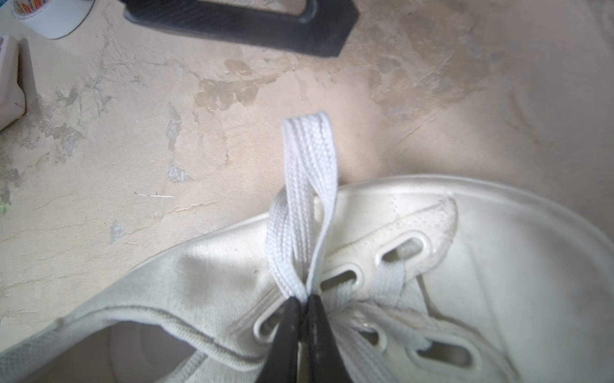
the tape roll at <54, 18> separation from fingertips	372 millimetres.
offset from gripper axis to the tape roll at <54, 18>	Left by 264 millimetres; up by 137 millimetres.
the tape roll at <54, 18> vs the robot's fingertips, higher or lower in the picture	Higher.
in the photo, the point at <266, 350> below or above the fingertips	Below.
